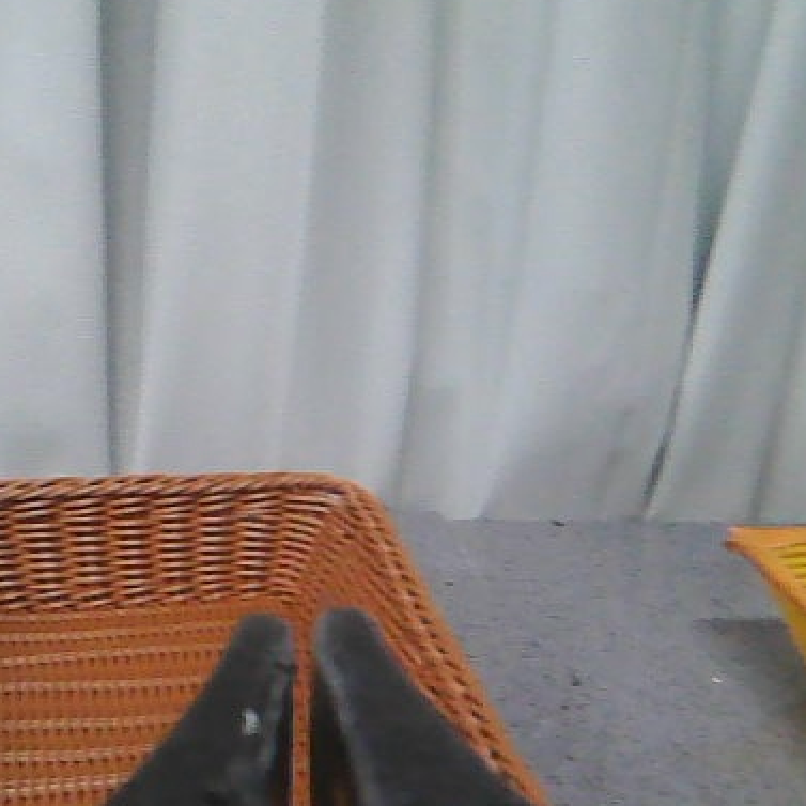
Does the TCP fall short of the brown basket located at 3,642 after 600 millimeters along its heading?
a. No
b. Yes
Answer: a.
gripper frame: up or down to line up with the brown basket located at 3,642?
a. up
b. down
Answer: b.
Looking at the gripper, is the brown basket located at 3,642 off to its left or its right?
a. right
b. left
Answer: b.
